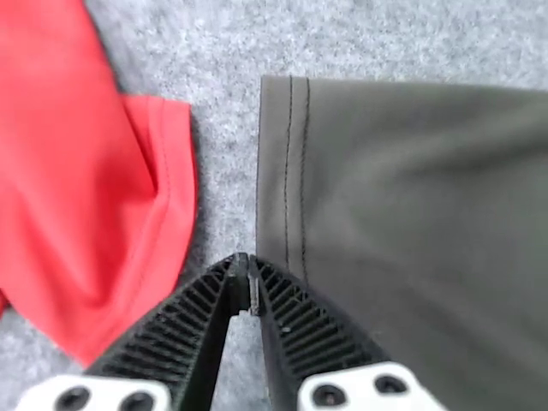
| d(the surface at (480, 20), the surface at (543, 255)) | 10.8 cm |
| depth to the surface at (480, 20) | 17.9 cm |
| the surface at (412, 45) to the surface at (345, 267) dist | 10.5 cm |
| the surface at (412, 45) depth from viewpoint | 17.7 cm |
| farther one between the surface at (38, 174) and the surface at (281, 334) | the surface at (38, 174) |
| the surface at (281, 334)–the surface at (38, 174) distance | 9.5 cm |
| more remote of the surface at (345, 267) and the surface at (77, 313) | the surface at (345, 267) |
